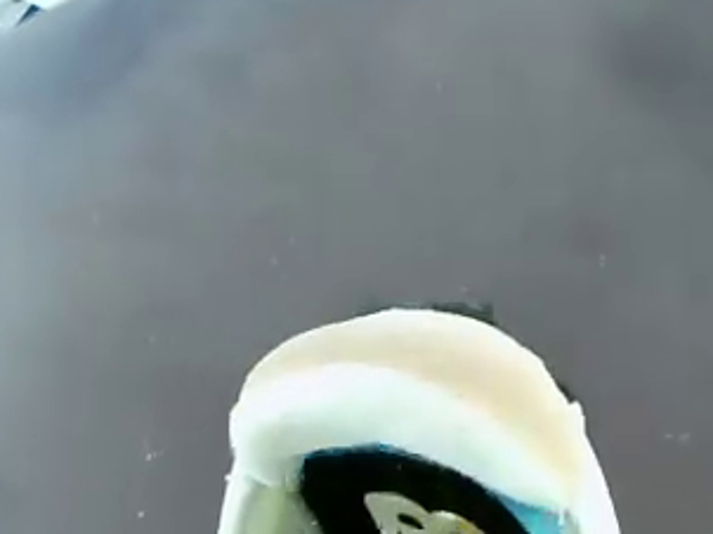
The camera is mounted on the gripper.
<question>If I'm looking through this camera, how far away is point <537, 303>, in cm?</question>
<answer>17.2 cm</answer>
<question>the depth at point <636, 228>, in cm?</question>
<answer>17.4 cm</answer>
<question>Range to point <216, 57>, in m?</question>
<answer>0.271 m</answer>
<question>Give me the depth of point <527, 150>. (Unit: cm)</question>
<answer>19.8 cm</answer>
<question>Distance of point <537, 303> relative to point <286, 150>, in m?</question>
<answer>0.131 m</answer>
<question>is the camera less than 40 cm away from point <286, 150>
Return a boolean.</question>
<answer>true</answer>
